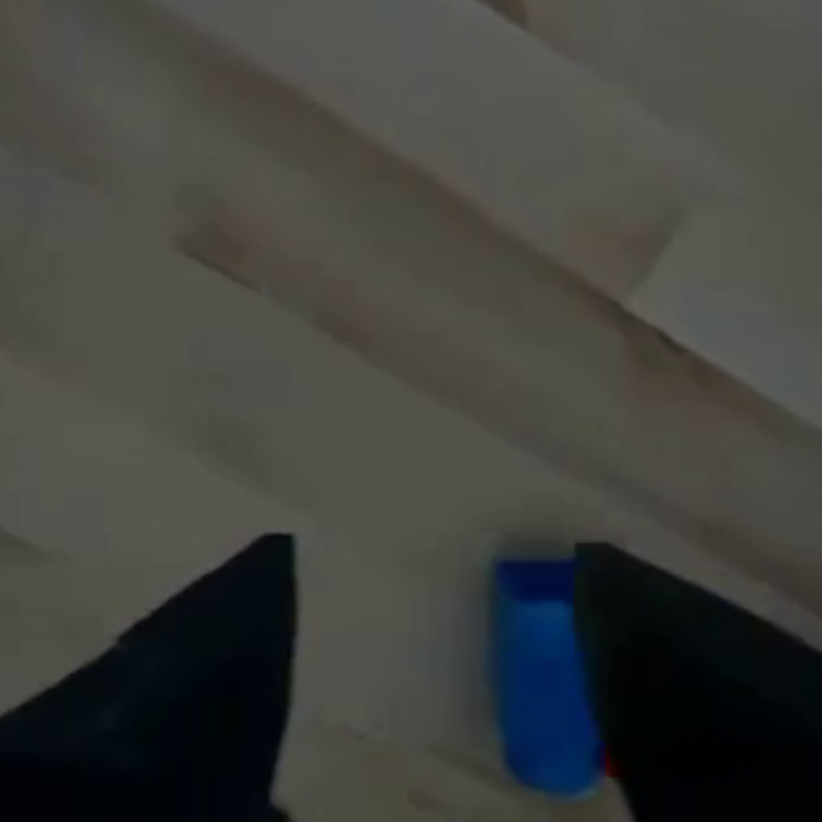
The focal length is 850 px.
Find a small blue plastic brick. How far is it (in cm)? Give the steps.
Location: (546, 674)
Edge pixels: (523, 559), (561, 796)
Size in pixels = sqrt((561 - 523)**2 + (796 - 559)**2) = 240 px
Physical size ~ 6.2 cm
Depth = focal length * physical size / size in pixels = 850 * 6.2 / 240 = 22.0 cm
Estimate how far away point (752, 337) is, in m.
0.226
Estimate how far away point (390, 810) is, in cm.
25.2
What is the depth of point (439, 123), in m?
0.216
